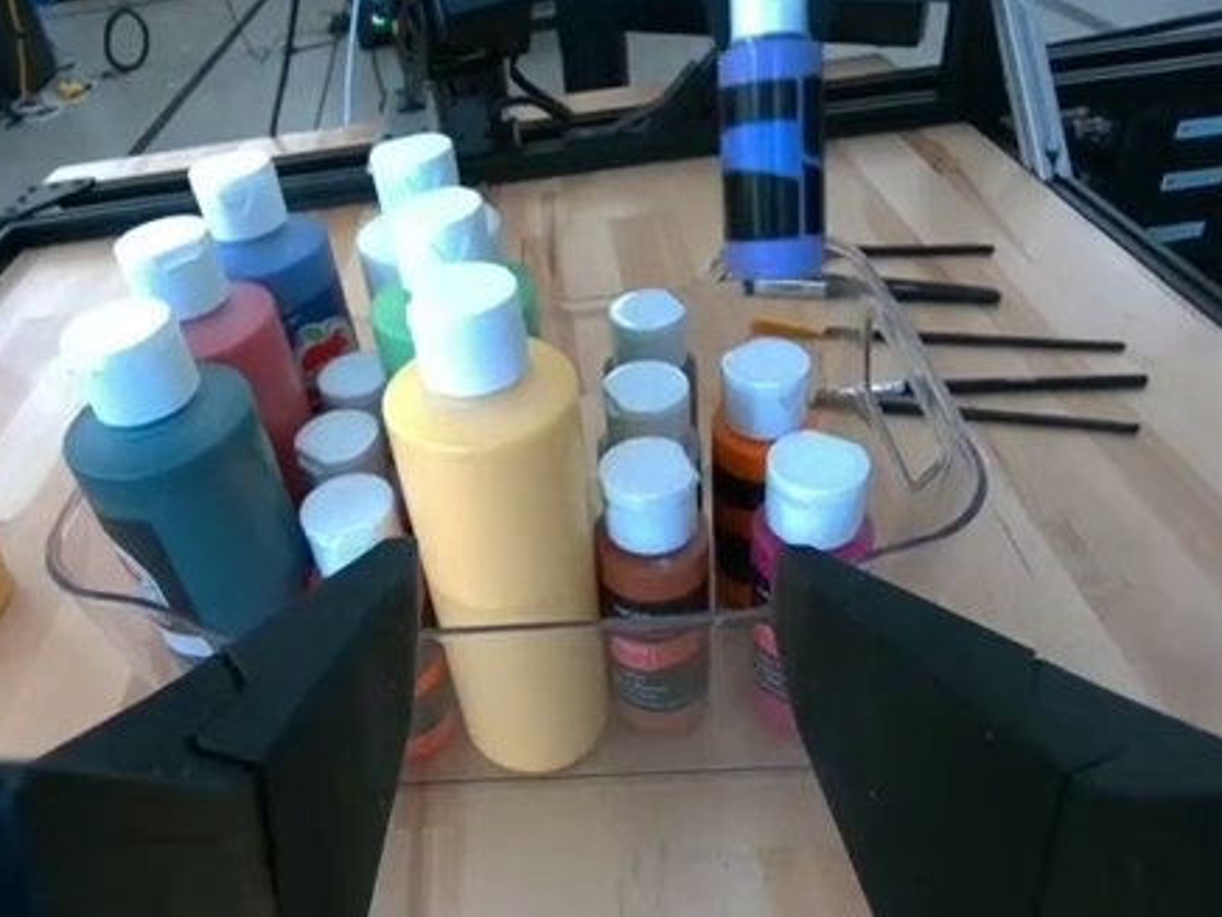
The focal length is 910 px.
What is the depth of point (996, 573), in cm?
33.3
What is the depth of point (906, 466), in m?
0.384
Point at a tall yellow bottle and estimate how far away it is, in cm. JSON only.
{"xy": [480, 402], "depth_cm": 21.4}
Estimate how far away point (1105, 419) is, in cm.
39.1
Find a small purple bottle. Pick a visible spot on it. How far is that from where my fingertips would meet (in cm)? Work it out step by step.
Where the fingertips would meet: at (599, 579), depth ≈ 11.0 cm
Small purple bottle: at (772, 60), depth ≈ 28.3 cm
Ahead = object depth - fingertip depth = 28.3 - 11.0 = 17.3 cm
Right of the fingertips ≈ 7.0 cm
Down from the fingertips ≈ -13.2 cm
Total distance = √(ahead² + right² + down²) = √(17.3² + 7.0² + (-13.2)²) = 22.9 cm
